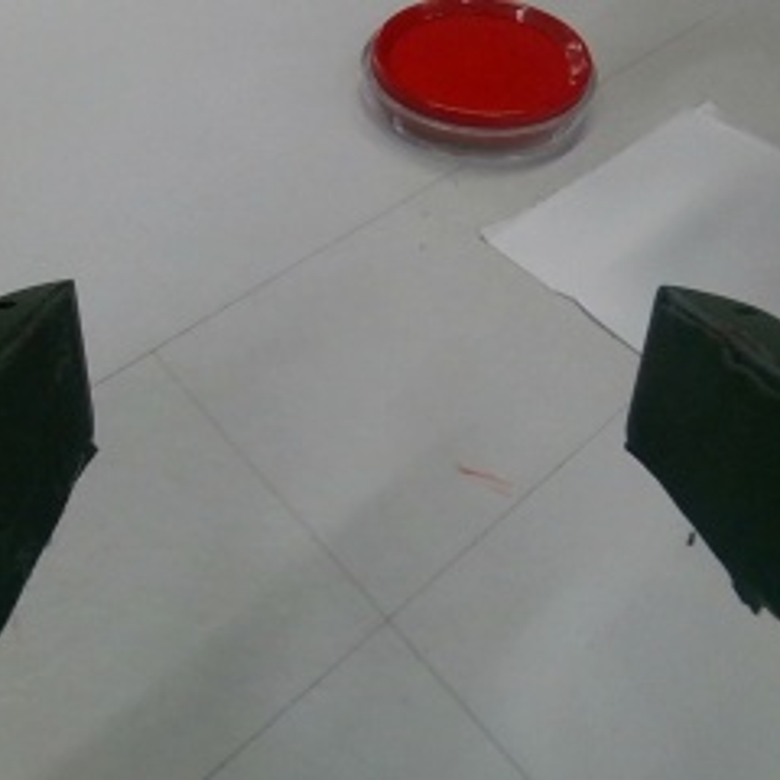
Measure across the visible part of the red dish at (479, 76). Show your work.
True size ≈ 7.6 cm
Edges: (368, 76), (593, 76)
Size in pixels = 593 - 368 = 225 px
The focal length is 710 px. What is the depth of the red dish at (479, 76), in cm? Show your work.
Depth = focal length * true size / size in pixels = 710 * 7.6 / 225 = 24.0 cm
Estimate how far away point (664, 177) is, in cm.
22.9
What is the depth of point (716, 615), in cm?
14.9
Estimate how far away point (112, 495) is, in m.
0.17
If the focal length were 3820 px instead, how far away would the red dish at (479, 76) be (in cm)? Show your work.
Depth = focal length * true size / size in pixels = 3820 * 7.6 / 225 = 129.0 cm
